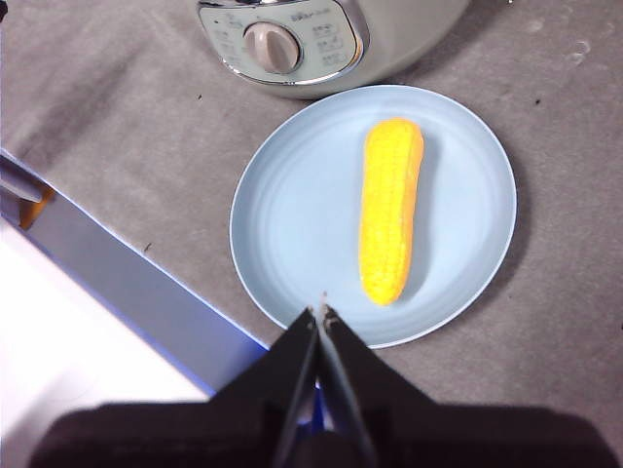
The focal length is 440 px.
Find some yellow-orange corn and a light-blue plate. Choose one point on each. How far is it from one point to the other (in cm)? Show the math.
Yellow-orange corn: pixel (391, 207), depth ≈ 28.8 cm
Light-blue plate: pixel (283, 209), depth ≈ 34.9 cm
Difference in the image plane ≈ 7.6 cm
Depth difference = 34.9 - 28.8 = 6.1 cm
Total distance = √(difference in the image plane² + depth difference²) = √(7.6² + 6.1²) = 9.7 cm
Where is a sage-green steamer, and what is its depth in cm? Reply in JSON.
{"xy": [409, 23], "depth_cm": 30.8}
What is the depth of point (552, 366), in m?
0.256
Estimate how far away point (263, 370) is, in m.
0.090
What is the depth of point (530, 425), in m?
0.056
